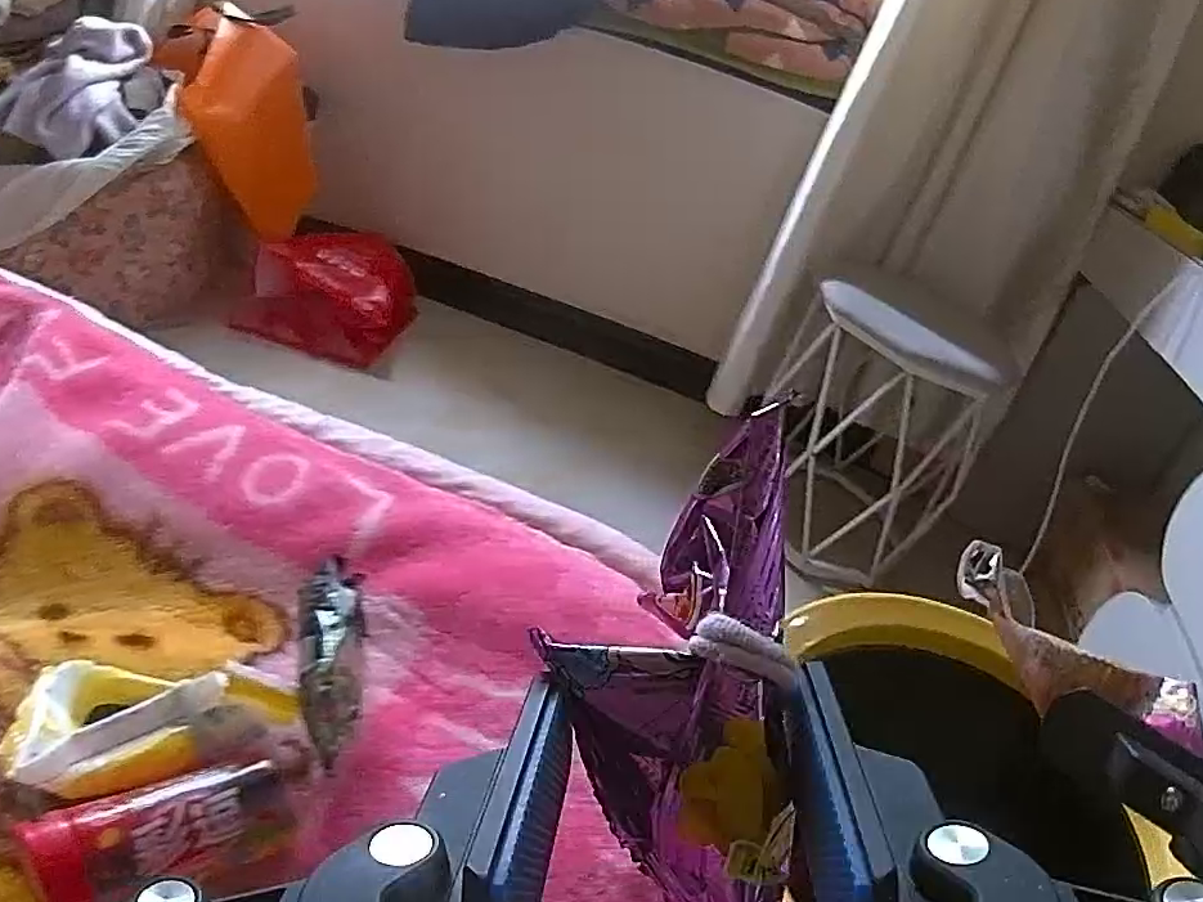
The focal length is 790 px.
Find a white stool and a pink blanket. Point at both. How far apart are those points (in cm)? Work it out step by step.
White stool: pixel (878, 321), depth ≈ 107.3 cm
Pink blanket: pixel (13, 454), depth ≈ 27.5 cm
Gap in the image plane ≈ 64.8 cm
Depth gap = 107.3 - 27.5 = 79.8 cm
Distance = sqrt(gap in the image plane^2 + depth gap^2) = sqrt(64.8^2 + 79.8^2) = 102.8 cm
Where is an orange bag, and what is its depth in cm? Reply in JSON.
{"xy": [242, 89], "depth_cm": 109.5}
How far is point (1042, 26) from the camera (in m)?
1.015
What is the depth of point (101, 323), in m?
0.402
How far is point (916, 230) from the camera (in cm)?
126.8
